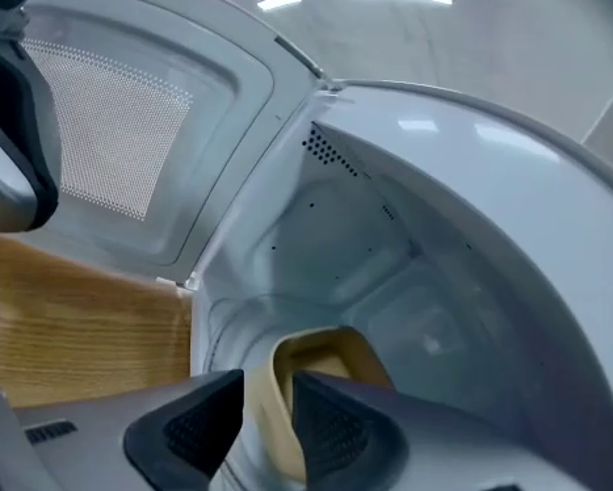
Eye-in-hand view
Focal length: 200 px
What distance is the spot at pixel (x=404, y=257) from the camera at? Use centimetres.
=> 29.9 cm
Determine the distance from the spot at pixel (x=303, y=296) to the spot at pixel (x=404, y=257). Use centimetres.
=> 16.6 cm
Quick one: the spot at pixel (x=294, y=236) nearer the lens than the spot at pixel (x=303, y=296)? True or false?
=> true
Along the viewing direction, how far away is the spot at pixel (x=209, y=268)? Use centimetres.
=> 18.7 cm
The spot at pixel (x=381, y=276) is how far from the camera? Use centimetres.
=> 31.5 cm
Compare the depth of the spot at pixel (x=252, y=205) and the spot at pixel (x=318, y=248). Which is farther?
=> the spot at pixel (x=318, y=248)
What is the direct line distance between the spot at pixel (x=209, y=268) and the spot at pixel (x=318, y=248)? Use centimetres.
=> 13.1 cm
